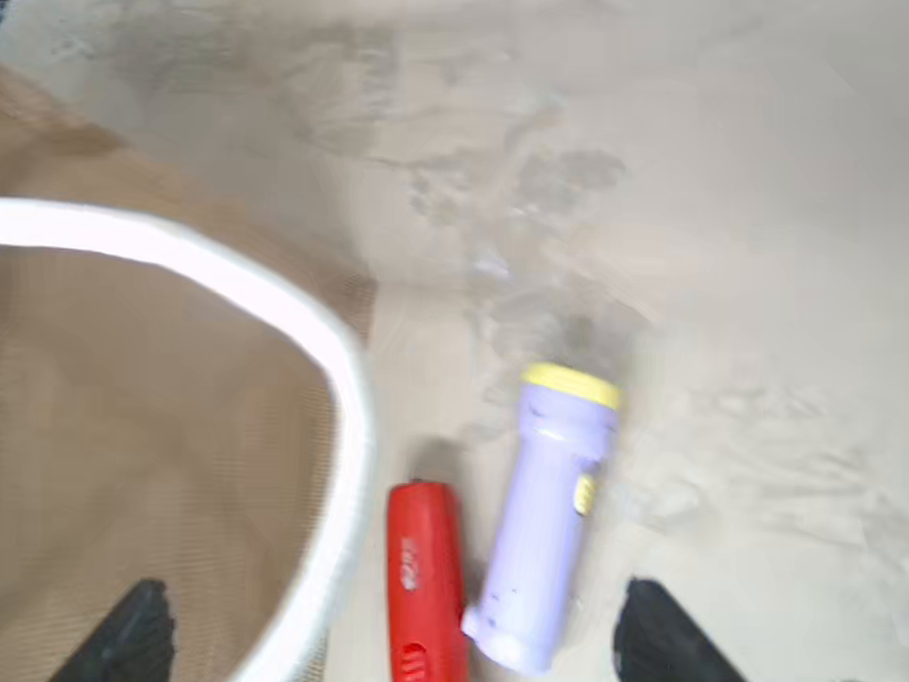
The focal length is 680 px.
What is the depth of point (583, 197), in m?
0.381
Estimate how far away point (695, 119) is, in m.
0.371
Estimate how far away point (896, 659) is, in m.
0.263
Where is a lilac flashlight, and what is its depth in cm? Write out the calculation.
Position in the image: (511, 624)
Opposite edges: (503, 509), (583, 529)
Span in pixels = sqrt((583 - 503)**2 + (529 - 509)**2) = 82 px
True span ~ 3.5 cm
Distance = focal length * true span / span in pixels = 680 * 3.5 / 82 = 29.0 cm
